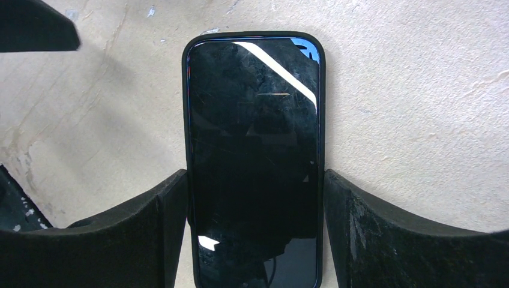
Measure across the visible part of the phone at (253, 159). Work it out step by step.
Actual size: about 7.4 cm
Endpoints: (186, 159), (323, 159)
Size in the image = 323 - 186 = 137 px
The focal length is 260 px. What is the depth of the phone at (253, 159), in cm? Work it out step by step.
Depth = focal length * actual size / size in the image = 260 * 7.4 / 137 = 14.0 cm
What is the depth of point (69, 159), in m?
0.232
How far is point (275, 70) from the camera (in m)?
0.134
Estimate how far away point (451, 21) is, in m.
0.123
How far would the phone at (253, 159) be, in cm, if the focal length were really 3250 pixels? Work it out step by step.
Depth = focal length * actual size / size in the image = 3250 * 7.4 / 137 = 175.5 cm
